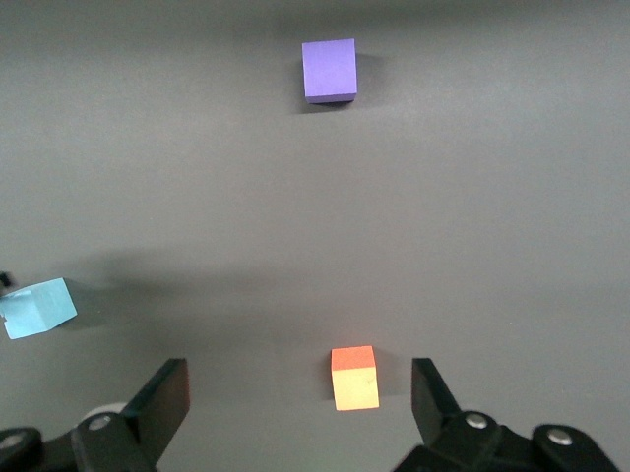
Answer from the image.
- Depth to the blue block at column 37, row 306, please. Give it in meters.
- 0.523 m from the camera.
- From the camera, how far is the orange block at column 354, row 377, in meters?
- 0.520 m from the camera.
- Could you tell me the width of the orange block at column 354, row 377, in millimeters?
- I'd put it at 62 mm.
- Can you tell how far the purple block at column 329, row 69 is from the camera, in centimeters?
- It's about 43.8 cm away.
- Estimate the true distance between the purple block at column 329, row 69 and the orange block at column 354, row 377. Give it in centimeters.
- Straight line: 39.6 cm.
